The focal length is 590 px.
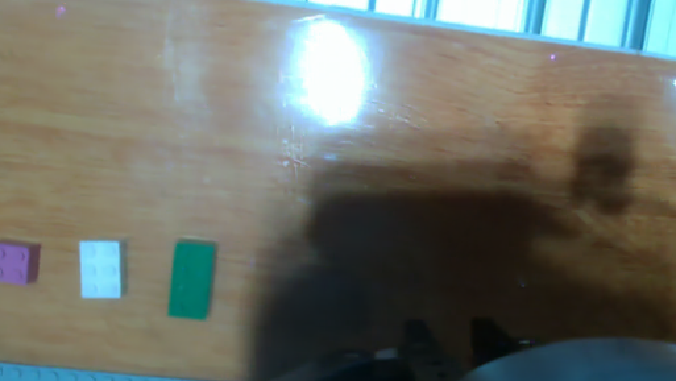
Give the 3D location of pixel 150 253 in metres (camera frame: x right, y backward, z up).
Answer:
(-0.081, -0.259, -0.027)

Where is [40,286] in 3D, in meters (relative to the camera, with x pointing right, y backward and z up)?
(-0.128, -0.260, -0.041)

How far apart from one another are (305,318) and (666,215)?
0.165 meters

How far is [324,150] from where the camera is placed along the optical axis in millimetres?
256

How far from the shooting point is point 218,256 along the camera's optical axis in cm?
26.0

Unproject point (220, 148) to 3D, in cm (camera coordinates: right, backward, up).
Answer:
(-5.0, -25.5, 1.8)

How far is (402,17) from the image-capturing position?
251 millimetres

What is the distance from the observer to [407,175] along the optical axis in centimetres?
25.7

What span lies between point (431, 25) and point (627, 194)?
0.370 feet

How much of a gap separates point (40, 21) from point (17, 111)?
0.125 ft

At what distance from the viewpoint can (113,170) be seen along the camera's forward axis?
0.255m

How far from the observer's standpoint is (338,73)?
252mm

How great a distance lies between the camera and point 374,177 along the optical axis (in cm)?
25.7

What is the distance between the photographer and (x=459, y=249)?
0.855ft

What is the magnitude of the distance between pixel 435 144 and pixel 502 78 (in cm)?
4.0

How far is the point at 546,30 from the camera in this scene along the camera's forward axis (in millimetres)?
254

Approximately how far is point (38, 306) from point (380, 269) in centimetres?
14.9

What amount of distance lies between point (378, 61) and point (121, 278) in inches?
5.58
